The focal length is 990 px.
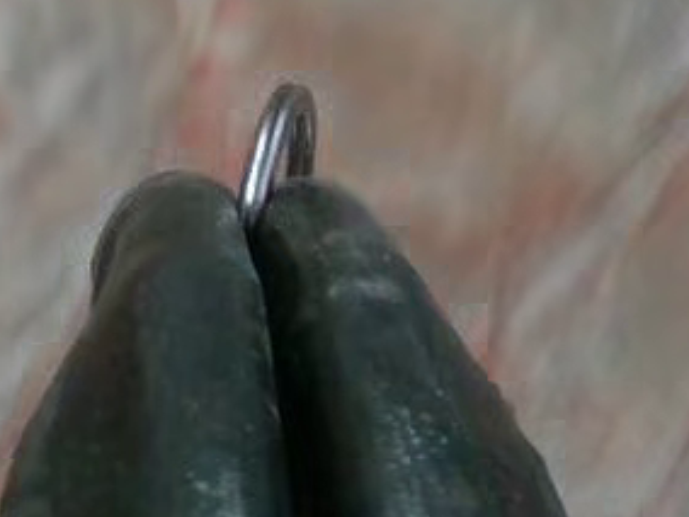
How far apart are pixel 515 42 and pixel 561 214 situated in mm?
114

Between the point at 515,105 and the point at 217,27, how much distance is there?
147 millimetres

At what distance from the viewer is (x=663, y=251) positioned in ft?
1.762

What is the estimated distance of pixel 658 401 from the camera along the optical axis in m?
0.657

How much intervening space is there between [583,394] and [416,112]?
27.7cm

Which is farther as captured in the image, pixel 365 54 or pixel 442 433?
pixel 365 54

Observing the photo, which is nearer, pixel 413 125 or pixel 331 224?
pixel 331 224

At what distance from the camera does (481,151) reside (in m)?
0.415

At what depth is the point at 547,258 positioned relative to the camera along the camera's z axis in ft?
1.607

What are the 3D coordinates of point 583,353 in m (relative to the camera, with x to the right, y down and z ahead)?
(0.126, 0.050, 0.567)

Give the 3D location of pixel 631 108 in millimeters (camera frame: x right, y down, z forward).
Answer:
(122, -66, 447)

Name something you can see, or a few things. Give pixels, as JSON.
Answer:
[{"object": "thin metal ring", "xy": [280, 127]}]

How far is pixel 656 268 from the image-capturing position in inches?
21.42

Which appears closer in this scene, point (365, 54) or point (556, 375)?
point (365, 54)

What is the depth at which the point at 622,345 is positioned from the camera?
58.2cm

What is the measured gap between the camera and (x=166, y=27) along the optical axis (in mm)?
297

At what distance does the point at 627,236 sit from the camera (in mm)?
512

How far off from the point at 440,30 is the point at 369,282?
29.9 cm
